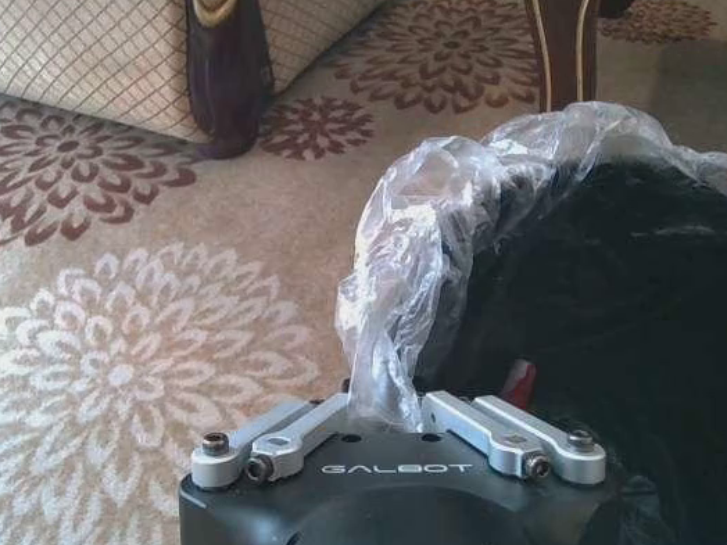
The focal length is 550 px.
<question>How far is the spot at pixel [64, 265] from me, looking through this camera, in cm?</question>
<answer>77.4 centimeters.</answer>
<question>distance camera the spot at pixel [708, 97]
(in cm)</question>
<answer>100.0 centimeters.</answer>
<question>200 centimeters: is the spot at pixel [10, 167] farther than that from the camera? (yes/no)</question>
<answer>No.</answer>
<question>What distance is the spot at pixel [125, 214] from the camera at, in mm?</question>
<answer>849 millimeters.</answer>
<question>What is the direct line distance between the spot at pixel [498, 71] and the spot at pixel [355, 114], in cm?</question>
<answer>32.3 centimeters.</answer>
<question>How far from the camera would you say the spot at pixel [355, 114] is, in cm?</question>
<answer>102.6 centimeters.</answer>
